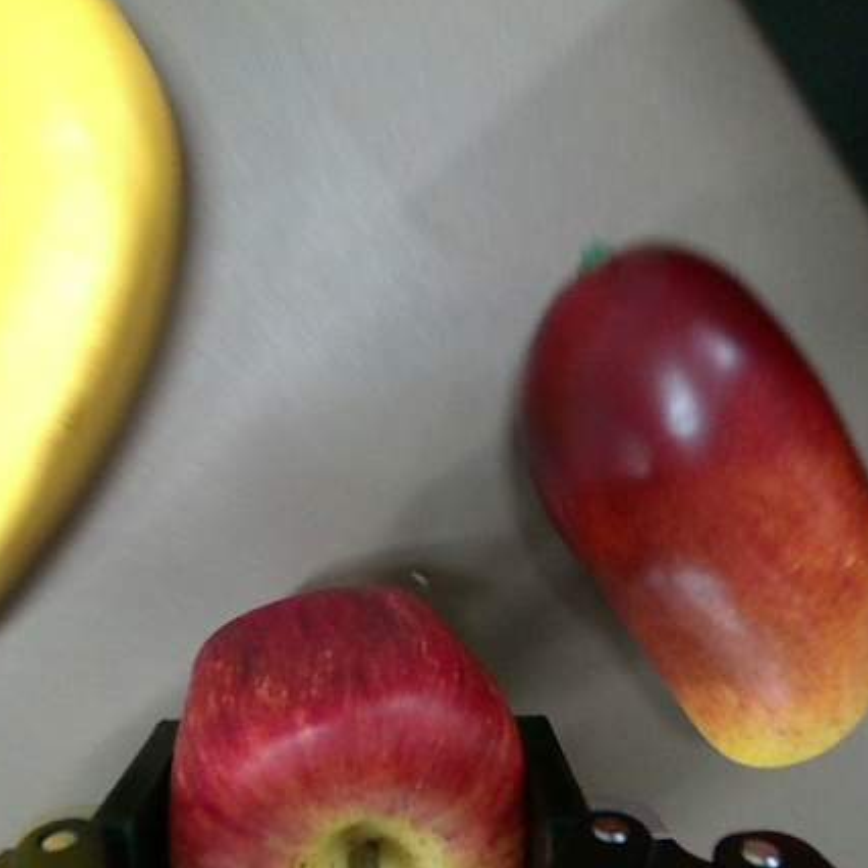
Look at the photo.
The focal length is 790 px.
1. Working right-to-left across the frame, which of the yellow banana located at (3, 396) and the oval red-and-orange fruit located at (703, 508) gets handled last, the oval red-and-orange fruit located at (703, 508) or the yellow banana located at (3, 396)? Return JSON.
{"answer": "the yellow banana"}
2. Should I advise someone starting from the apple located at (351, 744) to search to the right in the image for the oval red-and-orange fruit located at (703, 508)? Return JSON.
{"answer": "yes"}
3. Making a two-panel strip of the yellow banana located at (3, 396) and the apple located at (351, 744) arranged as they are in the photo, which panel goes on the left, the apple located at (351, 744) or the yellow banana located at (3, 396)? Return JSON.
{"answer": "the yellow banana"}
4. After applying np.flipud to the image, which would appear higher, the yellow banana located at (3, 396) or the apple located at (351, 744)? Return JSON.
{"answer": "the apple"}
